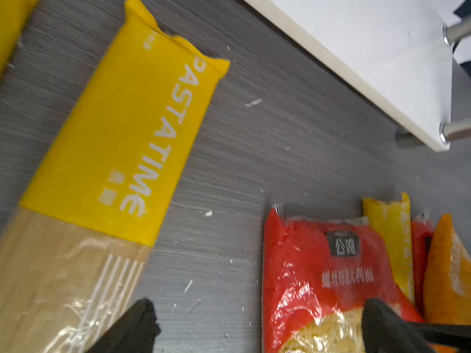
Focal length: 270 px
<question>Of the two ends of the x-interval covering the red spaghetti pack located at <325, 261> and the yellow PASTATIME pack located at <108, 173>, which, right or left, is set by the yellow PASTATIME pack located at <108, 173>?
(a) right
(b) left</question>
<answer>b</answer>
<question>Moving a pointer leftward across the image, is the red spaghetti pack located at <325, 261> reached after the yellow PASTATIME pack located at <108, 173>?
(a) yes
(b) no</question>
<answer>b</answer>
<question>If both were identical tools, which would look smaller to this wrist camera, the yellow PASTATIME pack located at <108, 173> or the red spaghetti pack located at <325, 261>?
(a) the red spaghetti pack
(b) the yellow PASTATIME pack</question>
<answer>a</answer>
